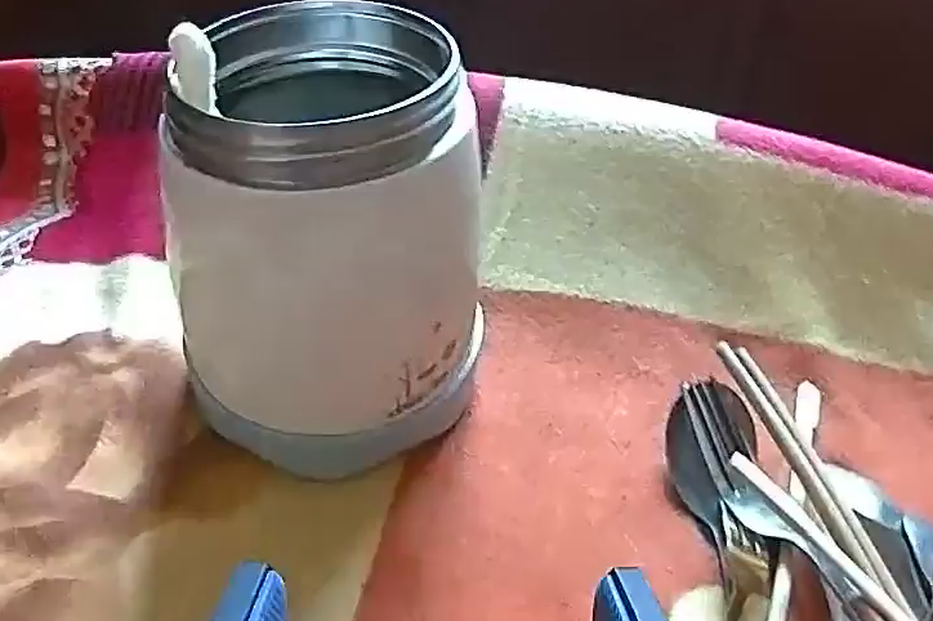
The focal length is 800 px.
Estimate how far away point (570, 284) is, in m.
0.315
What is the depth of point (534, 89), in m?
0.329
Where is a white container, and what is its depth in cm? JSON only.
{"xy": [327, 193], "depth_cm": 18.7}
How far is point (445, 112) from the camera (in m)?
0.196
